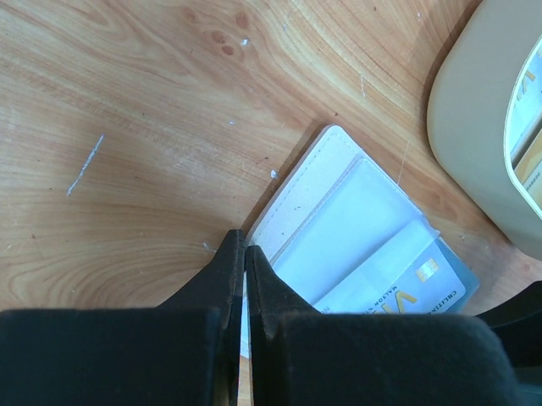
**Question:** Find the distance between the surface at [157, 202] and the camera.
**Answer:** 0.131 m

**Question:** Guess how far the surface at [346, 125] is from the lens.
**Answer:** 0.162 m

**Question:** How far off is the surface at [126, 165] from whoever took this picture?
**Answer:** 0.122 m

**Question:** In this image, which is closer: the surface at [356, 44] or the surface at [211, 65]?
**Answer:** the surface at [211, 65]

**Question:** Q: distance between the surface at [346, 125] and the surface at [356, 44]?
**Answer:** 0.033 m

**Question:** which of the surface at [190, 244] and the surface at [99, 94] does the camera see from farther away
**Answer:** the surface at [190, 244]

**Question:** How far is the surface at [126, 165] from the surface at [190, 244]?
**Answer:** 0.040 m

